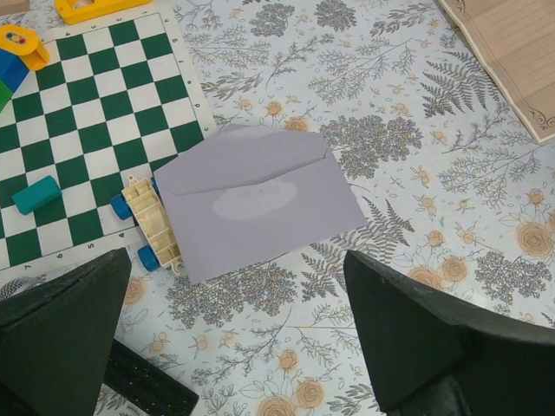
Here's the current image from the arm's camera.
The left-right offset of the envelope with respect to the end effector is 2.4 cm right.
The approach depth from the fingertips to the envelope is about 19.2 cm.
